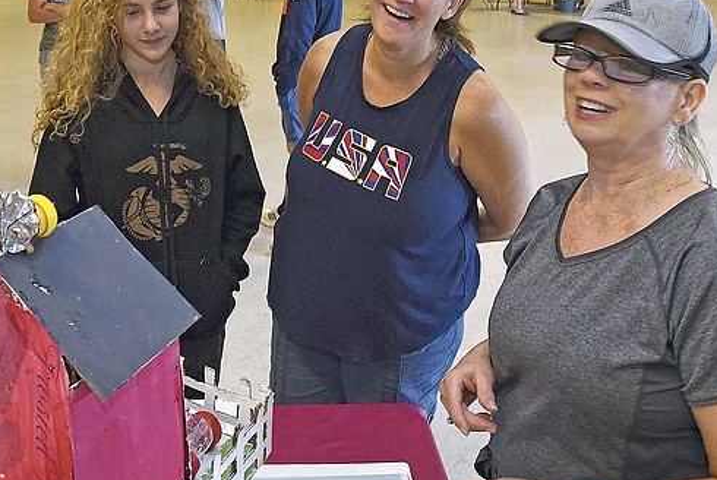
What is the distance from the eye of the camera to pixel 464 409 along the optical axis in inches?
54.7

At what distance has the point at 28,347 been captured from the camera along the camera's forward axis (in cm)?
68

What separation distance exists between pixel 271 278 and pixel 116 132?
448 mm

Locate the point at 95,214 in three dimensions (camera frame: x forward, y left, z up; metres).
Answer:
(0.80, 0.24, 0.02)

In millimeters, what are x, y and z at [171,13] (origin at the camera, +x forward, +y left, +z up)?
(1784, 387, 468)

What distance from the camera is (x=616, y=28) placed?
1078 millimetres

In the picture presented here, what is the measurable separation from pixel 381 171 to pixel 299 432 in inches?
20.1

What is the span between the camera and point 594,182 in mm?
1228

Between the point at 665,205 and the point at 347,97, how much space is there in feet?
2.58

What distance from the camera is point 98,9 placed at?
1716 millimetres

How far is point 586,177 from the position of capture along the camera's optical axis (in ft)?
4.27

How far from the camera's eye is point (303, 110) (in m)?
2.06

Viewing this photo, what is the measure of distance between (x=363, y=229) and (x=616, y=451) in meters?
0.69

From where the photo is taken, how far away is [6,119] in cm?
691

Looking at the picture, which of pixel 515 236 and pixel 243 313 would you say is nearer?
pixel 515 236

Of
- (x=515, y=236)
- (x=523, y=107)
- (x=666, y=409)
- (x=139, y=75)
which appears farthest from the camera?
(x=523, y=107)

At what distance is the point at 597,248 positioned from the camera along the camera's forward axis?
1162 mm

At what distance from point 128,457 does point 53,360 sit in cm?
14

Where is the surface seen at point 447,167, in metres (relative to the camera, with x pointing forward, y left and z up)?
(1.67, -0.17, 0.14)

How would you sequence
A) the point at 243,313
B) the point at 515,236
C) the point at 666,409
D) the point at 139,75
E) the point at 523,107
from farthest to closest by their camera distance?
1. the point at 523,107
2. the point at 243,313
3. the point at 139,75
4. the point at 515,236
5. the point at 666,409

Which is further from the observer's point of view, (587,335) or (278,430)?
(278,430)

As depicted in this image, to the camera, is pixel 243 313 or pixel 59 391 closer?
pixel 59 391

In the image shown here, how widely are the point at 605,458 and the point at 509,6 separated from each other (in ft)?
47.2
